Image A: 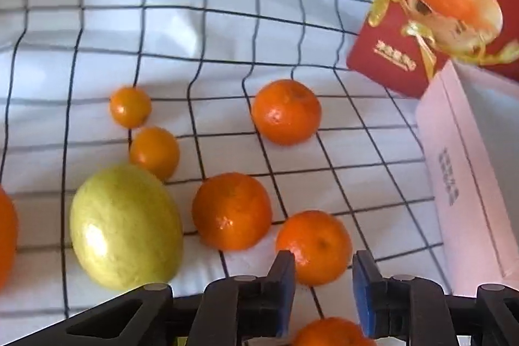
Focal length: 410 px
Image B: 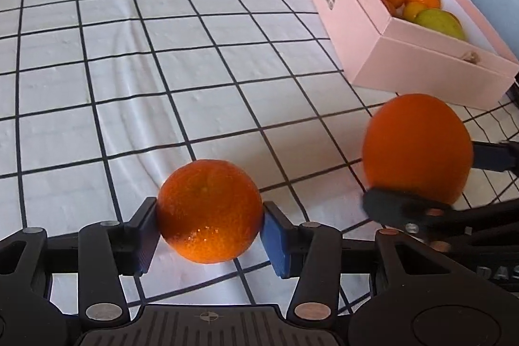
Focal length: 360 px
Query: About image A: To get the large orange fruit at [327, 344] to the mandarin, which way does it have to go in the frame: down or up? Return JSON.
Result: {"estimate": "up"}
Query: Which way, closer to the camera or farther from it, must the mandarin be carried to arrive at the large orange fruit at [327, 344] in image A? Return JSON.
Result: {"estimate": "closer"}
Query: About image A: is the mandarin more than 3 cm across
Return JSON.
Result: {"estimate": true}
